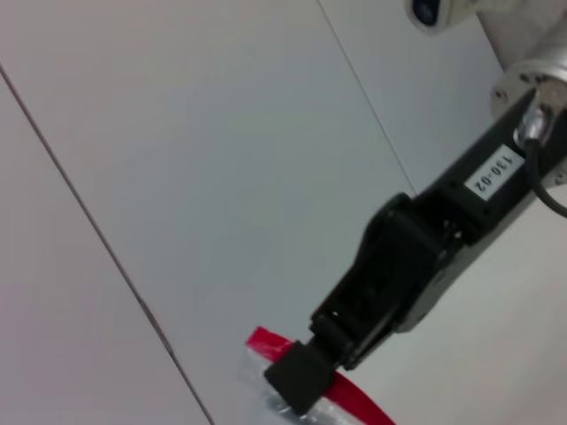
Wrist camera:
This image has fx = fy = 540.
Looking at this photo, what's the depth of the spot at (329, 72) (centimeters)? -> 61.5 cm
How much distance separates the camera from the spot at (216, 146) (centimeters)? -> 48.4 cm
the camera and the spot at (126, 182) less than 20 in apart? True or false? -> True
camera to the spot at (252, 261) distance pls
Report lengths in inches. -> 19.2 in
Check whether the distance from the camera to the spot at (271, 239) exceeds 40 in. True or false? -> False
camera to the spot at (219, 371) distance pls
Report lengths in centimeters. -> 44.4 cm
